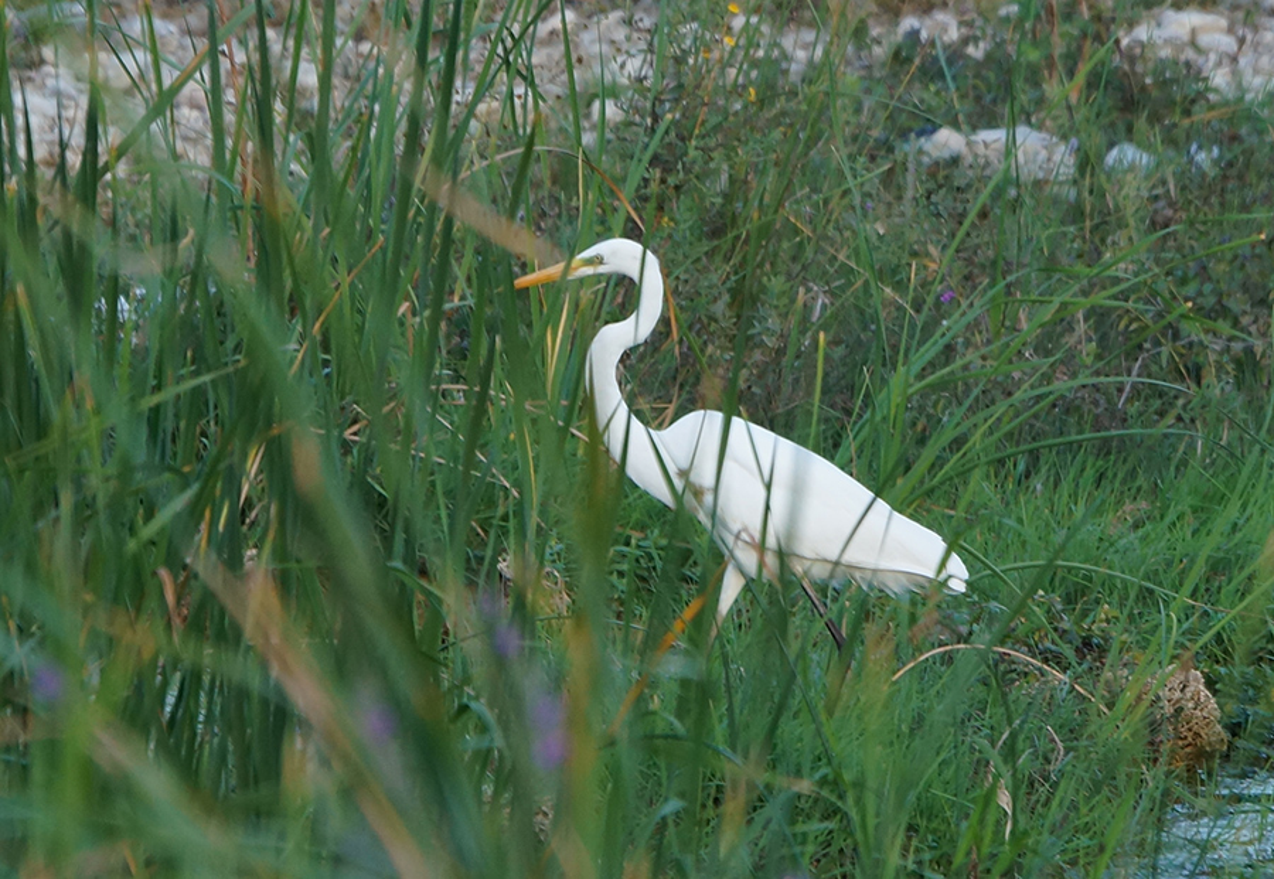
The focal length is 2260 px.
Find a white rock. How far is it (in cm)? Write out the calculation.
Pixel: (1024, 153)
Opposite edges: (968, 145), (1073, 160)
Span in pixels = sqrt((1073 - 968)^2 + (160 - 145)^2) = 106 px
True span: about 20.1 cm
Distance = focal length * true span / span in pixels = 2260 * 20.1 / 106 = 428.5 cm
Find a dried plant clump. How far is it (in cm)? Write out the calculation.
Pixel: (1186, 719)
Opposite edges: (1178, 663), (1195, 767)
Span in pixels = sqrt((1195 - 1178)^2 + (767 - 663)^2) = 105 px
True span: about 13.0 cm
Distance = focal length * true span / span in pixels = 2260 * 13.0 / 105 = 279.8 cm
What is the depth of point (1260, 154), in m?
3.856
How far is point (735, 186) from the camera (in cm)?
352.3
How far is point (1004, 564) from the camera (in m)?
3.079
